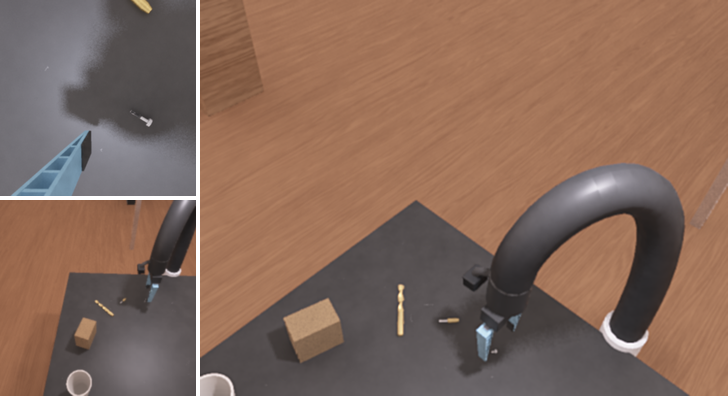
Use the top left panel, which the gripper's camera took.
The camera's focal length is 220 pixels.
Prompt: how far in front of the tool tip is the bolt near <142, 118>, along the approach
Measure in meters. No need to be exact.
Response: ~0.04 meters

